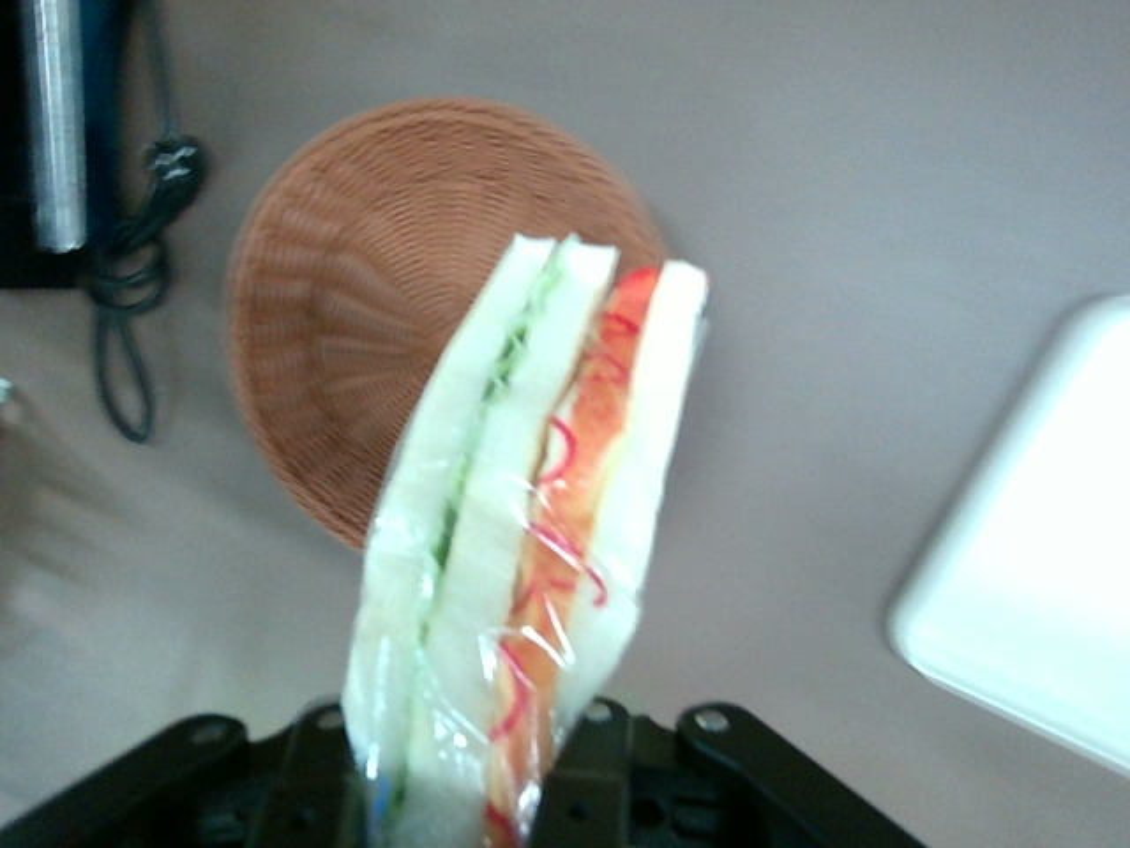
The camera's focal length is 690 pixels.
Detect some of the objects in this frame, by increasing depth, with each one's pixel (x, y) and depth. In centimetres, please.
black electronic device: [64, 221]; 40.8 cm
white plastic tray: [1017, 605]; 44.3 cm
brown wicker basket: [352, 271]; 47.4 cm
black coiled cable: [129, 276]; 51.1 cm

